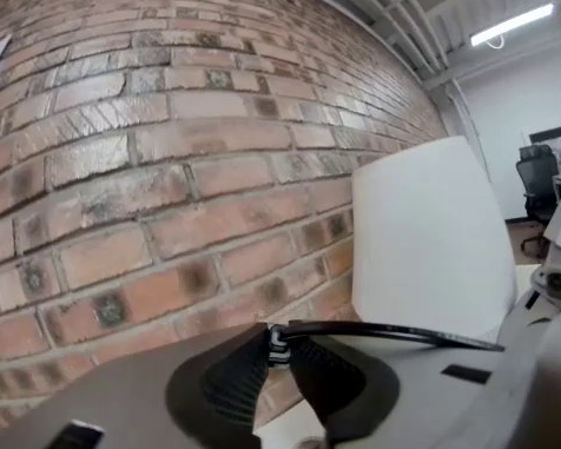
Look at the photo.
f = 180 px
Operator: Where along the depth axis is the surface at (177, 285), counting from the camera? A rough figure will do.
Robot: roughly 180 millimeters
Operator: How far would I have to move to get from the surface at (177, 285) to the surface at (396, 160) in a straight line? A rough figure will do.
Robot: roughly 257 millimeters
Operator: depth from camera for the surface at (178, 125)
A rough figure will do.
Robot: roughly 201 millimeters
Operator: Measure how far the surface at (317, 126) and the surface at (212, 259) are from each other. A rough figure will do.
Robot: roughly 320 millimeters
Operator: distance from camera to the surface at (396, 160)? A rough figure will do.
Robot: roughly 136 millimeters
